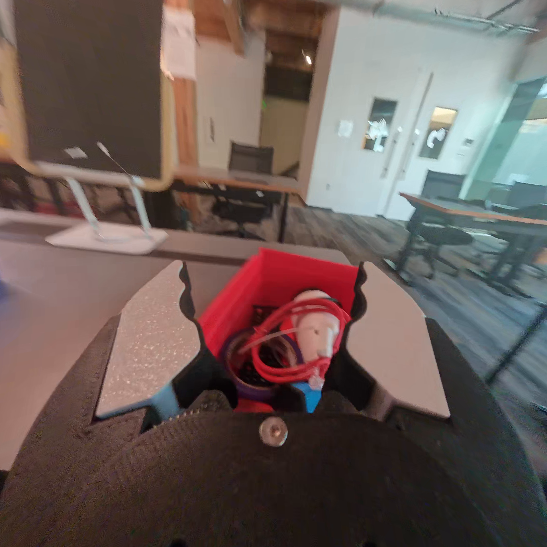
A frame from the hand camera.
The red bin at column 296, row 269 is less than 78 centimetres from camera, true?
Yep
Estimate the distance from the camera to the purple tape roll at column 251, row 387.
22.8 centimetres
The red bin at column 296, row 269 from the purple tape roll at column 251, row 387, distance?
22.3 centimetres
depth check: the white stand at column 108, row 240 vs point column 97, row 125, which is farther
The white stand at column 108, row 240
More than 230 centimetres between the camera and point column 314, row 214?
Yep
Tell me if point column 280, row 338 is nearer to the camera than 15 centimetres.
Nope
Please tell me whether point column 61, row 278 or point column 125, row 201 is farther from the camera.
Point column 125, row 201
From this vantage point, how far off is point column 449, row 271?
265.6 centimetres
